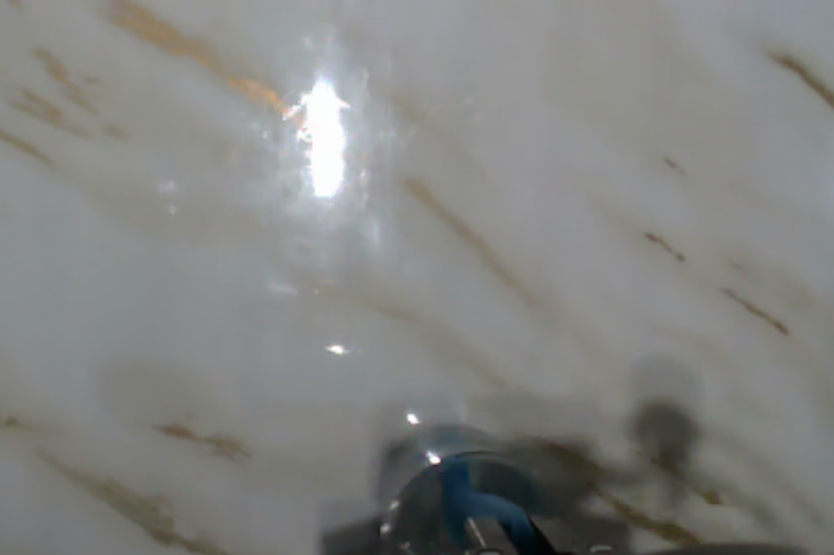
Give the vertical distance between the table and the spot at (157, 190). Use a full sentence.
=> Measured up from the table, the spot at (157, 190) is at 0.0 cm.
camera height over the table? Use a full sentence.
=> The camera is 39.0 cm above the table.
